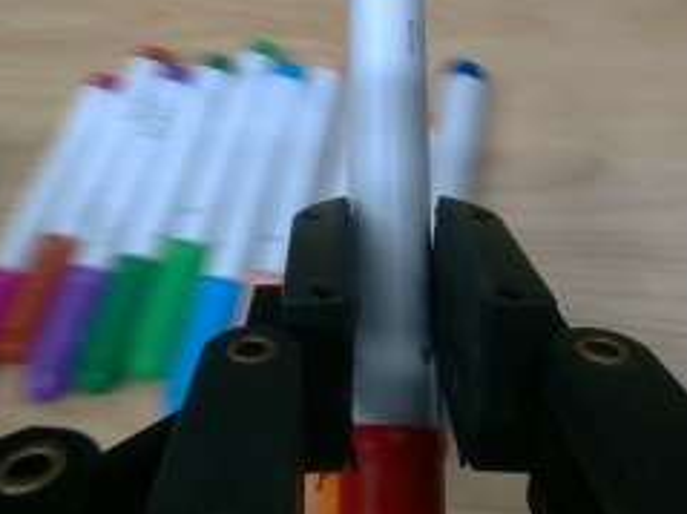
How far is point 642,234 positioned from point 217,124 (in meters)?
0.149

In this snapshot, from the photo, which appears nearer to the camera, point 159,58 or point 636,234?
point 636,234

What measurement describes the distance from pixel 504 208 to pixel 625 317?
1.94 inches

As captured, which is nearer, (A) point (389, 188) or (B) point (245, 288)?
(A) point (389, 188)

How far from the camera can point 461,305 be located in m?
0.084

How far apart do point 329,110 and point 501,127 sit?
61 millimetres

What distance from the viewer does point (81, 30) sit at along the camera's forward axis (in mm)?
284

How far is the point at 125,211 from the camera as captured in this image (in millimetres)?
221

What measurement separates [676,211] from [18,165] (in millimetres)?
251

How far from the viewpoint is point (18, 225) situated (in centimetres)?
22.8

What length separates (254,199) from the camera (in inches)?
8.31

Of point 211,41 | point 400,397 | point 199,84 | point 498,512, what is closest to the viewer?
point 400,397

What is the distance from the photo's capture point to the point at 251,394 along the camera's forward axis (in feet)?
0.214

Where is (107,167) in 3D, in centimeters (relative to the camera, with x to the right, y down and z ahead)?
(-8.9, -3.4, 23.1)

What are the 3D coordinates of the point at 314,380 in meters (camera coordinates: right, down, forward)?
(-0.004, 0.015, 0.078)

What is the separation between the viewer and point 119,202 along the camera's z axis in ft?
0.730

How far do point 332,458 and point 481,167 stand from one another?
152mm

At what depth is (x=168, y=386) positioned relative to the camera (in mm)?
194

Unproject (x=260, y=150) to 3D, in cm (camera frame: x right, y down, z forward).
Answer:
(-2.9, -3.7, 21.8)

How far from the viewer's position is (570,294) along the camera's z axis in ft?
0.625

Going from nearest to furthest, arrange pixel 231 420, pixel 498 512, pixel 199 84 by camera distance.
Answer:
pixel 231 420 → pixel 498 512 → pixel 199 84

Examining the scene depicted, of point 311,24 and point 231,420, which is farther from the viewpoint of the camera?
point 311,24

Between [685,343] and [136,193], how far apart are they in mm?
183
